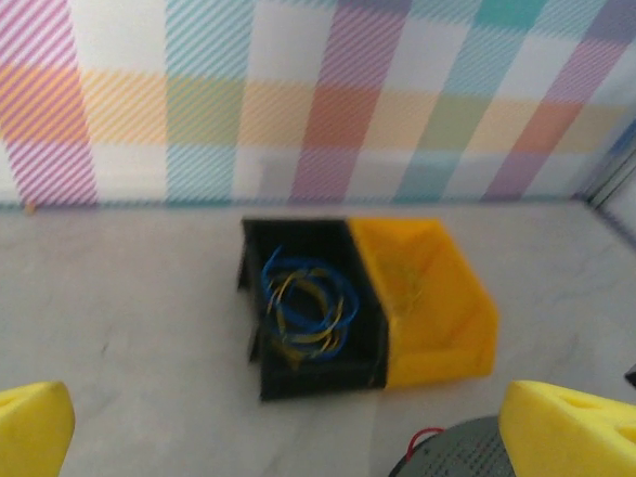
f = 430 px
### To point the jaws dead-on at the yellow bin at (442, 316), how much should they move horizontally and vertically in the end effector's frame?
Right: 18.4cm, then down: 21.7cm.

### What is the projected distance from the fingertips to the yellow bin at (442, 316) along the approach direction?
33.5cm.

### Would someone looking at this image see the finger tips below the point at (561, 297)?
Yes.

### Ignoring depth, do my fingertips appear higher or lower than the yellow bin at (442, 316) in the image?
Lower.

